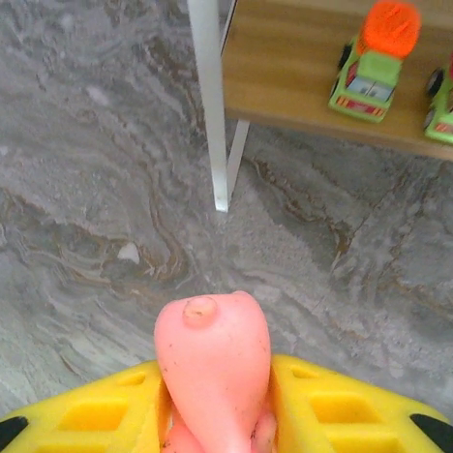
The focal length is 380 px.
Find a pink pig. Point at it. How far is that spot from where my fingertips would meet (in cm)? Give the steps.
Where the fingertips would meet: at (218, 375), depth: about 9.3 cm
Pink pig: at (211, 353), depth: about 7.8 cm
Forward = object depth - fingertip depth = 7.8 - 9.3 = -1.5 cm
Right of the fingertips: about -0.2 cm
Down from the fingertips: about -1.1 cm
Straight-line distance = sqrt(forward^2 + right^2 + down^2) = sqrt((-1.5)^2 + (-0.2)^2 + (-1.1)^2) = 1.9 cm
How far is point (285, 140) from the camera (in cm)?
38.2
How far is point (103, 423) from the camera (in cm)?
7.3
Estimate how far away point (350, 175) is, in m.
0.37
